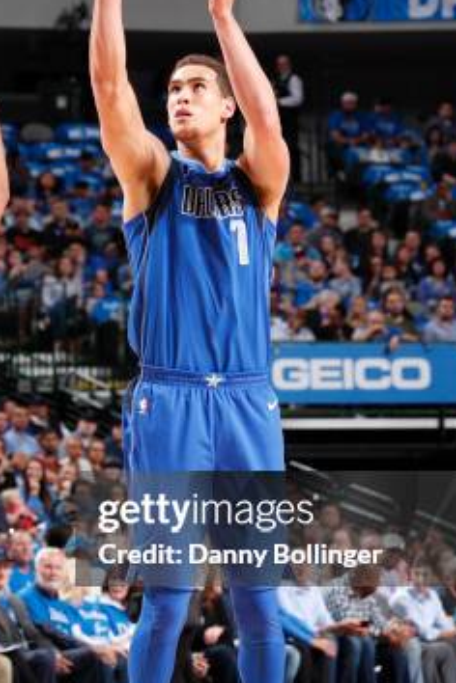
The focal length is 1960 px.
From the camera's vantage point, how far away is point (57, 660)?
13566 mm

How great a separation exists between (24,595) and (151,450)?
6762 mm

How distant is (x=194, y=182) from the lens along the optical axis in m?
7.34

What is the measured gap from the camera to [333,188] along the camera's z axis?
2603 centimetres

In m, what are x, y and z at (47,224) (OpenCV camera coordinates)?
(-2.00, -1.30, 21.71)

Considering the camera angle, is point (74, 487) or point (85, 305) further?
point (85, 305)

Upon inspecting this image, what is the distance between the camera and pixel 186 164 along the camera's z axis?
7.38 meters

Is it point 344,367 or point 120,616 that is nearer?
point 120,616

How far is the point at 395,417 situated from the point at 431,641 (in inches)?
161

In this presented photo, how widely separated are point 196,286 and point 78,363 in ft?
41.0

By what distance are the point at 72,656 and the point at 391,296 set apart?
24.8 ft

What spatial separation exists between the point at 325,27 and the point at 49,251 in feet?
25.3

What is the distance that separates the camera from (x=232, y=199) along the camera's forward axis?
7349mm

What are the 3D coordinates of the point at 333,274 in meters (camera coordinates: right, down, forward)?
(1.13, -0.72, 21.14)

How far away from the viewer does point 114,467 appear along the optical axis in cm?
1676

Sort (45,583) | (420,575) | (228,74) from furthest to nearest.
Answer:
(420,575)
(45,583)
(228,74)

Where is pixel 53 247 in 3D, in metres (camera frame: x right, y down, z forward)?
(-1.90, -1.02, 21.31)

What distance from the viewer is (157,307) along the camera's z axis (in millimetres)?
7214

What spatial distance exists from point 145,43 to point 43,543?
611 inches

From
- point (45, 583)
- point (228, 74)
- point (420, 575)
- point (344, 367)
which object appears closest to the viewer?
point (228, 74)

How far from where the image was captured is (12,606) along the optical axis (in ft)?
44.2

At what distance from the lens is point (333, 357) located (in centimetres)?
1917

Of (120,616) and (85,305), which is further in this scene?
(85,305)
